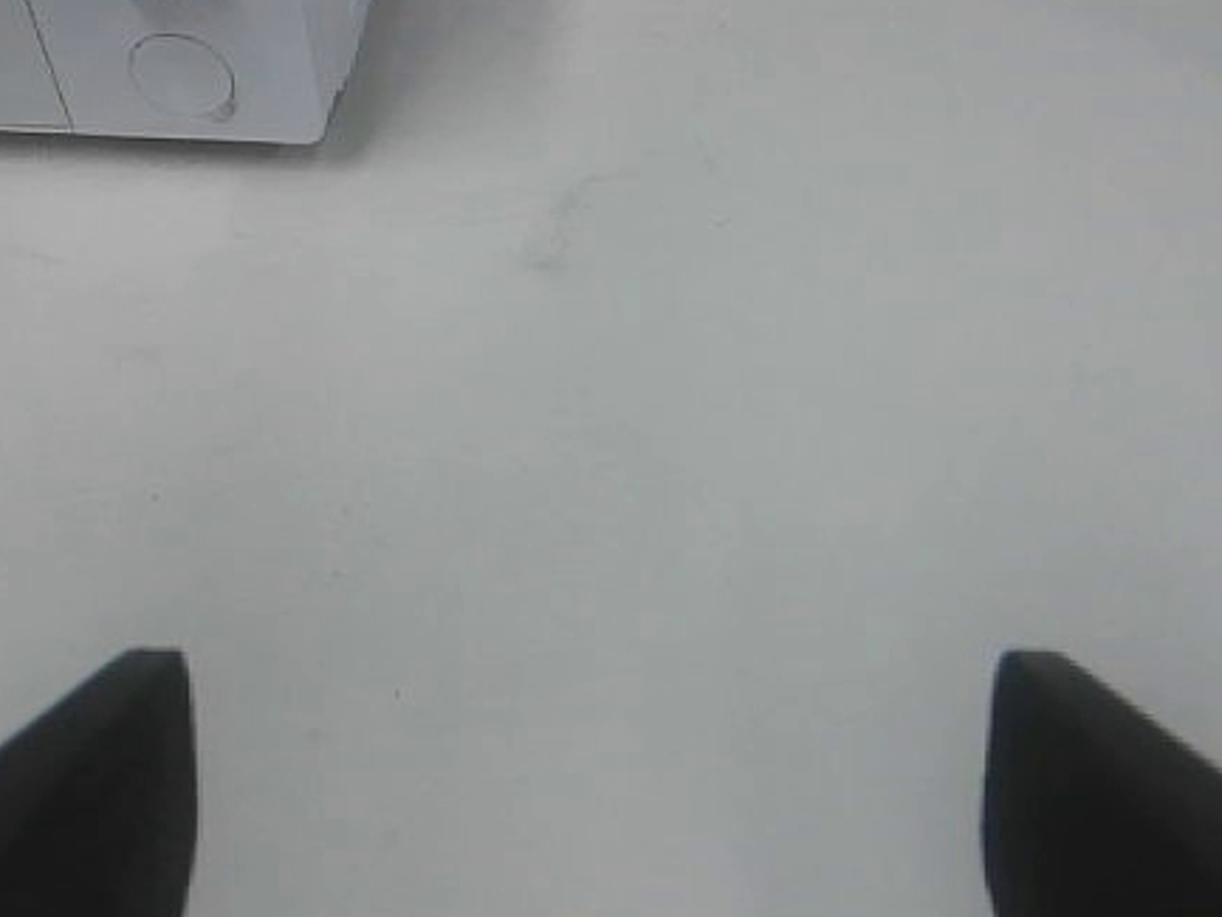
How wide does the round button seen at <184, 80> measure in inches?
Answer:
Close to 1.4 inches.
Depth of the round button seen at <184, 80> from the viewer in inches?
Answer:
Maybe 19.7 inches.
